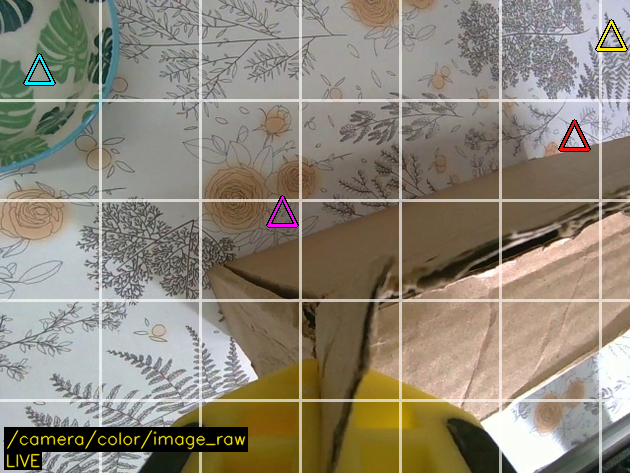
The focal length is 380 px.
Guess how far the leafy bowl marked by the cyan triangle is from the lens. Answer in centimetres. 18.6 centimeters
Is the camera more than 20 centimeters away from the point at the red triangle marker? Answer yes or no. yes
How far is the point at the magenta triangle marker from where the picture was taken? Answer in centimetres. 25.0 centimeters
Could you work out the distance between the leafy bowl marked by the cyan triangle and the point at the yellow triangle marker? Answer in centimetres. 47.6 centimeters
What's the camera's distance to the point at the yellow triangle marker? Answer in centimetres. 37.2 centimeters
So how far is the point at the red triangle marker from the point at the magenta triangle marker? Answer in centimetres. 29.9 centimeters
